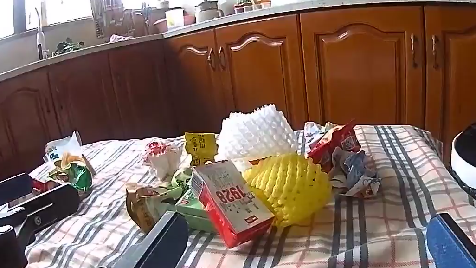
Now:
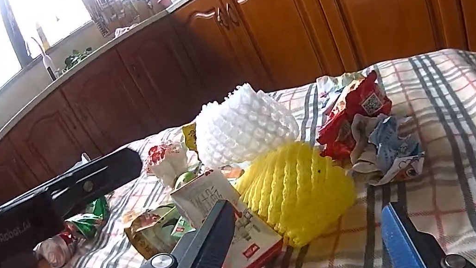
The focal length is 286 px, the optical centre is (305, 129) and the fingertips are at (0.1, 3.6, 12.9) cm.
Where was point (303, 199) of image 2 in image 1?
[298, 188]
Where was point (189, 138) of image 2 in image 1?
[190, 143]
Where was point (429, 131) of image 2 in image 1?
[384, 172]
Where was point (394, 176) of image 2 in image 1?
[356, 192]
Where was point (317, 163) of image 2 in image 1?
[312, 167]
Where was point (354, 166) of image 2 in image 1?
[329, 182]
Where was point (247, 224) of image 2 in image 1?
[248, 202]
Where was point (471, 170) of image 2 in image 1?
[412, 197]
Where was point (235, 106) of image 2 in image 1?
[263, 115]
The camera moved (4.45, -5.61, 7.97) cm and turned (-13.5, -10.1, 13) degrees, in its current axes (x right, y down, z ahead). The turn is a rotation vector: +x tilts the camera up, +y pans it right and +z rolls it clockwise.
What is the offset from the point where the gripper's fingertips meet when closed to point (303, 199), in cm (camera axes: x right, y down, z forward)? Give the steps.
Same point in image 1: (298, 188)
Lens distortion: small
Corrected for the turn = (298, 188) rotated by (13.5, 10.1, -13) degrees = (354, 115)
Parallax in y = 115 - 199 = -84 px
Pixels from centre = 115 - 129 = -14 px
Depth = (focal length × move down - pixels from centre × move ahead) / parallax = (286 × (-5.61) - (-14) × 7.97) / (-84) = (-1604.46 - (-111.58)) / (-84) = -1492.88 / (-84) = 17.8 cm
Right of the camera = (x - centre x) × depth / focal length = (303 - 305) × 17.8 / 286 = -0.1 cm
Down from the camera = (y - centre y) × depth / focal length = (199 - 129) × 17.8 / 286 = 4.4 cm
Offset = (right, down, depth) - fingertips = (-0.1, 4.4, 17.8) - (0.1, 3.6, 12.9) = (-0.2, 0.8, 4.9) cm
Between the fingers? no
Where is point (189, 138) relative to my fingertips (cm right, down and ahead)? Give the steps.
Same point in image 1: (190, 143)
Lens distortion: small
Corrected for the turn = (190, 143) rotated by (13.5, 10.1, -13) degrees = (243, 95)
Parallax in x = 243 - 189 = 54 px
Pixels from centre = 243 - 305 = -62 px
Depth = (focal length × move right - pixels from centre × move ahead) / parallax = (286 × 4.45 - (-62) × 7.97) / 54 = (1272.7 - (-494.14)) / 54 = 1766.84 / 54 = 32.7 cm
Right of the camera ≈ -14.0 cm
Down from the camera ≈ 1.1 cm
Offset = (right, down, depth) - fingertips = (-14.0, 1.1, 32.7) - (0.1, 3.6, 12.9) = (-14.1, -2.5, 19.8) cm
Between the fingers? no
